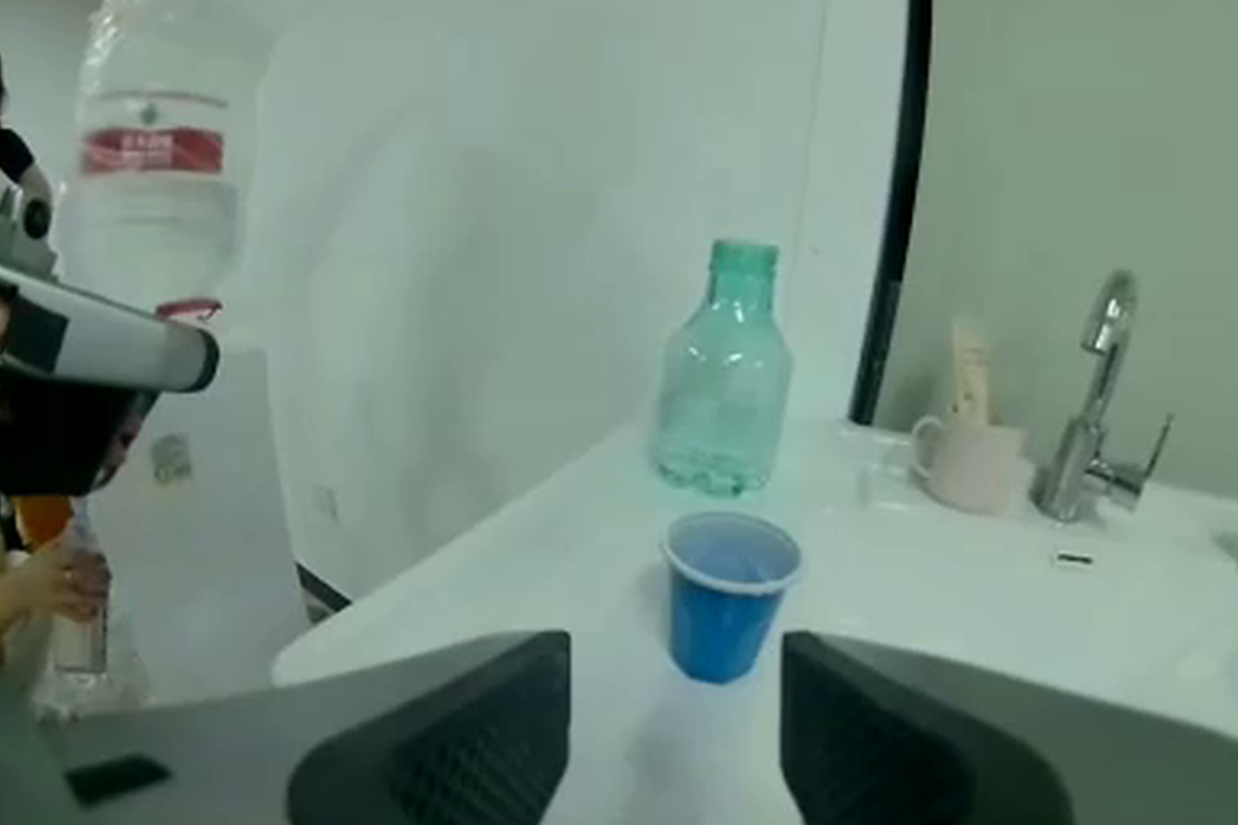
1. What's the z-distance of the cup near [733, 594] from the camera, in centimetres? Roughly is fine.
around 22 centimetres
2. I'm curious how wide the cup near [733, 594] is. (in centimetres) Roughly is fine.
around 6 centimetres
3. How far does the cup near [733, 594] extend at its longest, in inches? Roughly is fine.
around 4 inches
